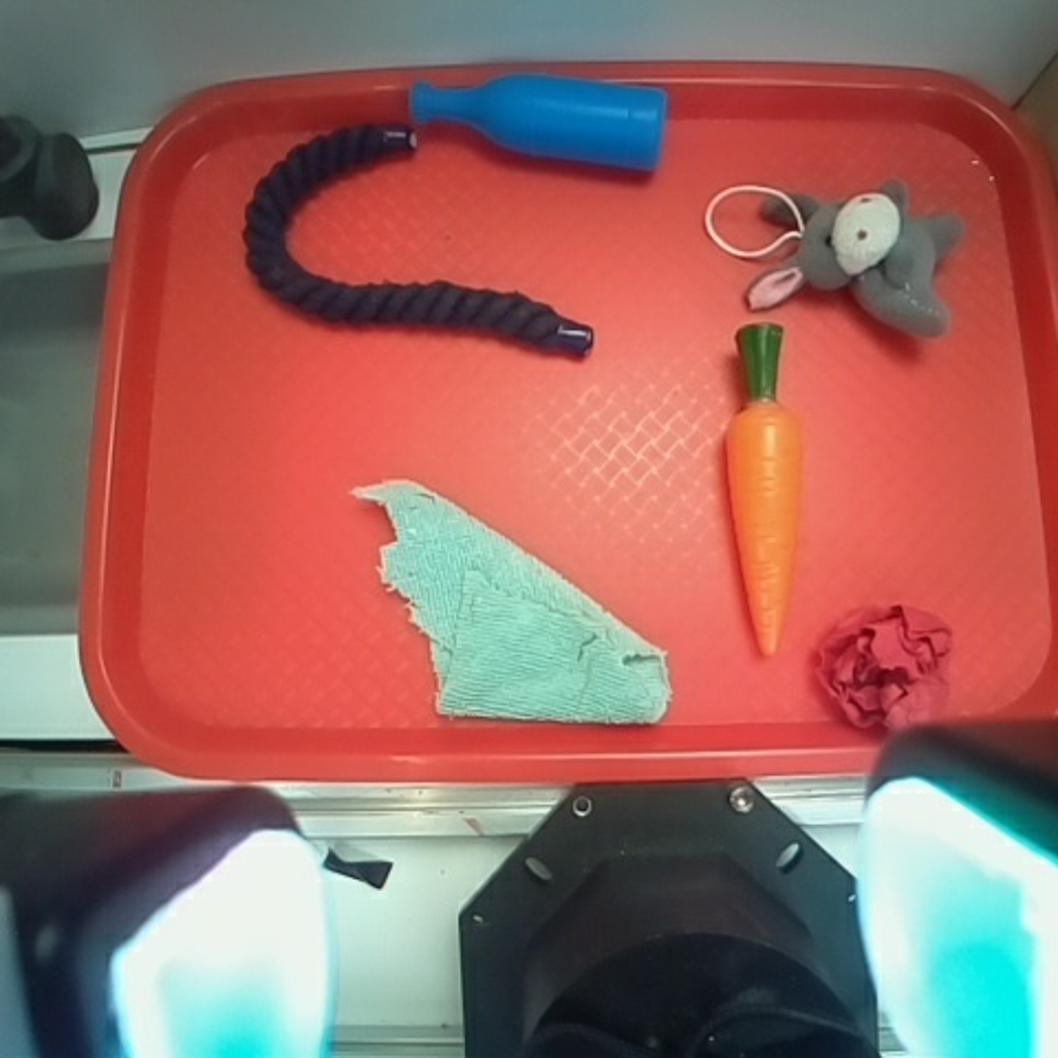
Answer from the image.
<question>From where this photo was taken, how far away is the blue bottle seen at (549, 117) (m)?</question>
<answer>Approximately 0.293 metres.</answer>
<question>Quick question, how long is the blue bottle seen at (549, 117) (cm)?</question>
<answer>Approximately 10.9 centimetres.</answer>
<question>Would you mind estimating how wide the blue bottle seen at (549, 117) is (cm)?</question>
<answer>Approximately 3.3 centimetres.</answer>
